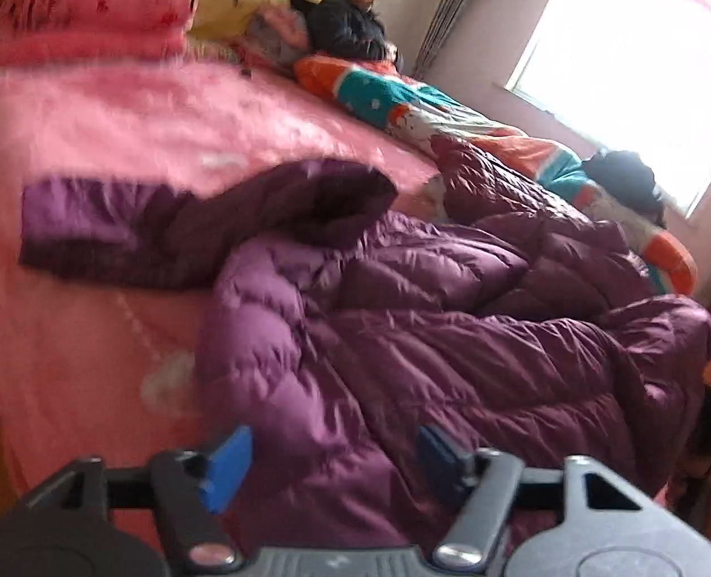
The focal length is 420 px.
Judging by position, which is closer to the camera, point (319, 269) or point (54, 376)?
point (54, 376)

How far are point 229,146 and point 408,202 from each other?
314 mm

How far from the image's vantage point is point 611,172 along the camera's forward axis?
1021mm

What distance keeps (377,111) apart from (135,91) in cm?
67.9

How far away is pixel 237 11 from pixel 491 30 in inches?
61.19

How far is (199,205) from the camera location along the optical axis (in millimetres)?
321

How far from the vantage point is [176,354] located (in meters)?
0.261

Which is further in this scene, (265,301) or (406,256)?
(406,256)

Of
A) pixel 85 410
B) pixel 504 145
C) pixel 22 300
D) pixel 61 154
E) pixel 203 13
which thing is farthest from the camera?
pixel 203 13

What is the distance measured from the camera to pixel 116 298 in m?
0.276

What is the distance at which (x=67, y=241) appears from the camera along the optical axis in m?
0.260

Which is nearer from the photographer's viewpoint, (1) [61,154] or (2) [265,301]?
(2) [265,301]

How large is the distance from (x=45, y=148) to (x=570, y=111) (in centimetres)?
249.2

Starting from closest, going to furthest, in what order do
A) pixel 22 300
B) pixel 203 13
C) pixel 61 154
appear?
pixel 22 300 → pixel 61 154 → pixel 203 13

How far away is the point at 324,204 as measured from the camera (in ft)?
1.134

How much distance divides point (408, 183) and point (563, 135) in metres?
1.837

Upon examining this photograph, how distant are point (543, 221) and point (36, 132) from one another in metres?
0.696

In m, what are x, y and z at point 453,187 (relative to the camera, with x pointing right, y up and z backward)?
(0.145, 0.152, -0.600)

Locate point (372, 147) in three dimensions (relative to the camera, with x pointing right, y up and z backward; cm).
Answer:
(4.0, 32.8, -93.5)

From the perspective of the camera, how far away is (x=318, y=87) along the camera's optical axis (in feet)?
4.167

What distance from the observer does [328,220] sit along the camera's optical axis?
350 millimetres

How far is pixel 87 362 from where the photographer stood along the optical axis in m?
0.228

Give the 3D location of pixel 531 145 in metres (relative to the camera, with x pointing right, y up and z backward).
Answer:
(0.516, 0.433, -1.113)
